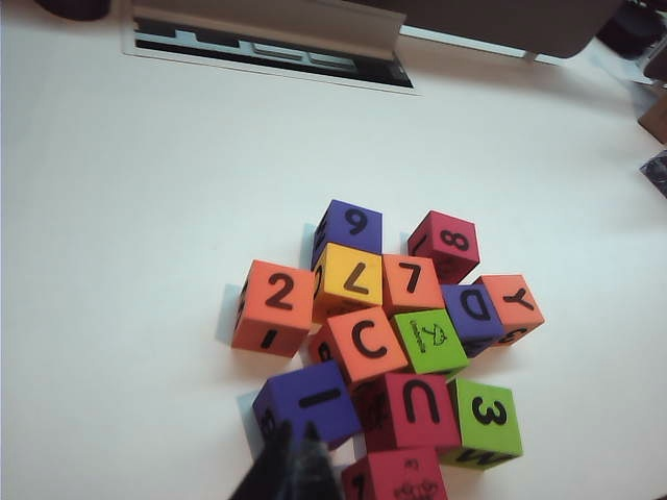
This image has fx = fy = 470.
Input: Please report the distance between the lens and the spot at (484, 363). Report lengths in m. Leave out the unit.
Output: 0.446
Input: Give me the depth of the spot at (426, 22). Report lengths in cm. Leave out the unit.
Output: 75.6
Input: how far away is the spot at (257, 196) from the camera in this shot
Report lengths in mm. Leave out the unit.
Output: 468
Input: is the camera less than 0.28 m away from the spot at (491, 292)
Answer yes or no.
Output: No.
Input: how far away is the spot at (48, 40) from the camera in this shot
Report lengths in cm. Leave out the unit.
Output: 49.2
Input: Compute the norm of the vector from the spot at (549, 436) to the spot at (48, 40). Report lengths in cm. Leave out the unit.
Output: 62.7
